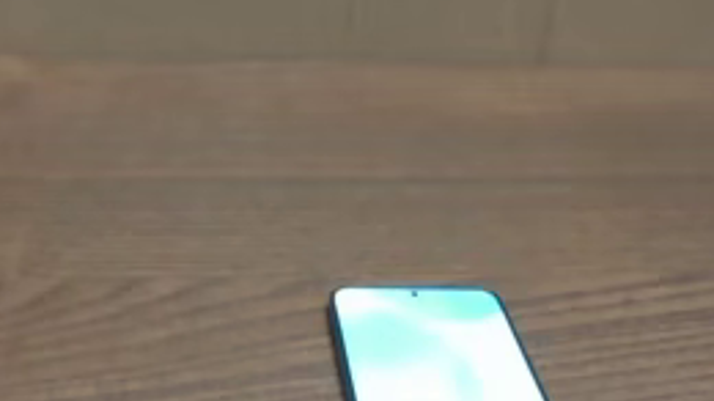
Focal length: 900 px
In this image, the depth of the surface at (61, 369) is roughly 338 mm.
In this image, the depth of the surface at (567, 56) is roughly 678 mm.
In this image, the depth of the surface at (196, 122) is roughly 526 mm.
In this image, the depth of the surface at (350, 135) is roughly 536 mm.
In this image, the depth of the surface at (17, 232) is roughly 409 mm.
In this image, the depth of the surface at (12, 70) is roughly 557 mm.
